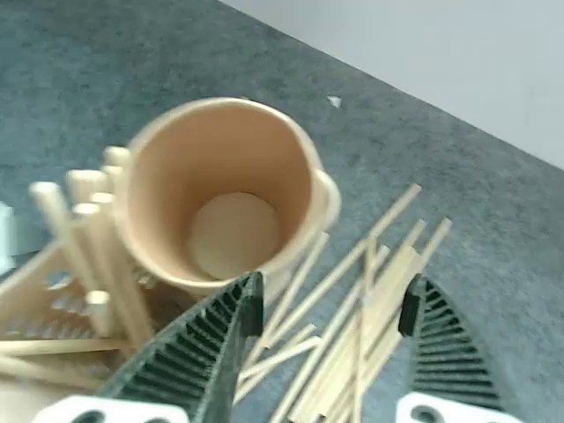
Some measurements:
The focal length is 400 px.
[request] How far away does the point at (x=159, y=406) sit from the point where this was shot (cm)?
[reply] 7.7
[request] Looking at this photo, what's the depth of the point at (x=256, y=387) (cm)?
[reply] 29.3
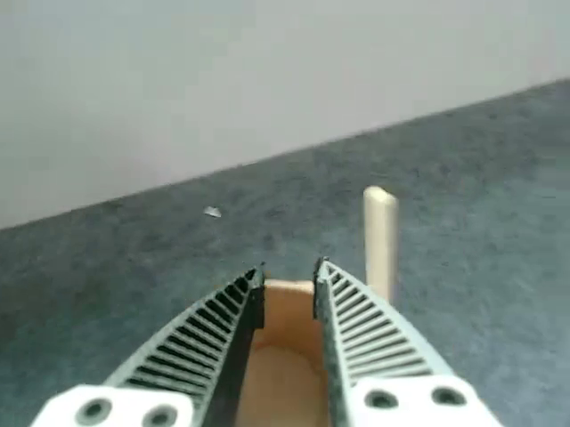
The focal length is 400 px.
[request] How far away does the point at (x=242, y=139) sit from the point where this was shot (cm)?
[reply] 41.4
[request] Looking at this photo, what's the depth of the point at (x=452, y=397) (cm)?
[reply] 7.5
